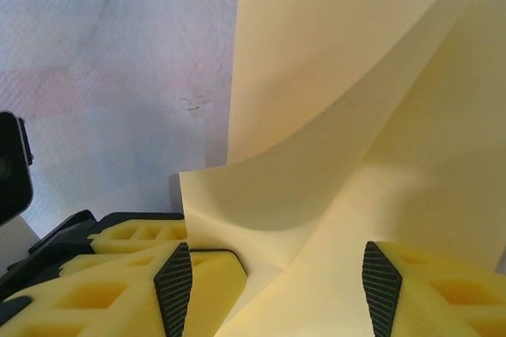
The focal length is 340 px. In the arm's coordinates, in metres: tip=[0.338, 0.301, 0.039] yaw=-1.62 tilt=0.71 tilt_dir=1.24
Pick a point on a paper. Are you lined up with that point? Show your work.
Paper: pixel (441, 184)
Going straight down, the gripper lands at: (308, 234)
Error right in the image ~ 0.034 m
Error up in the image ~ 0.023 m
Image right, in the arm's axes = (cos(yaw), sin(yaw)) = (cos(-1.62), sin(-1.62)) = (-0.049, -0.999)
Image up, in the arm's axes = (-sin(yaw), cos(yaw)) = (0.999, -0.049)
Move = error right * image right + error up * image up = 0.034 * (-0.049, -0.999) + 0.023 * (0.999, -0.049) = (0.021, -0.035) m
Goal = tip + move = (0.338, 0.301) + (0.021, -0.035) = (0.359, 0.266) m
Length of the move = sqrt(0.021**2 + (-0.035)**2) = 0.041 m
Lined up (within 0.02 m)? 0.041 >= 0.02, so no
